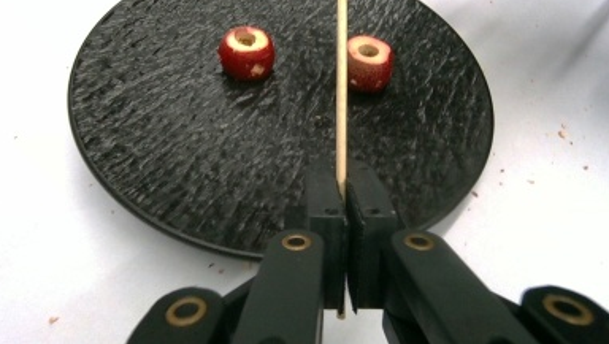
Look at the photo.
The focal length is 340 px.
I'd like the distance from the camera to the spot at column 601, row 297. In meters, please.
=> Estimated at 0.149 m.
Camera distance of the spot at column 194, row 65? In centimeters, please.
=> 18.2 cm.
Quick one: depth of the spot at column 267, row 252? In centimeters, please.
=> Estimated at 6.8 cm.
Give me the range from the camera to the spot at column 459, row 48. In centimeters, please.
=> The spot at column 459, row 48 sits about 19.7 cm away.
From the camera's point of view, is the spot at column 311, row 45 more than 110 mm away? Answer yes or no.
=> yes
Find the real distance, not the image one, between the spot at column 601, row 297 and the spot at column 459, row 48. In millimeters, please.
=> About 139 mm, straight-line.
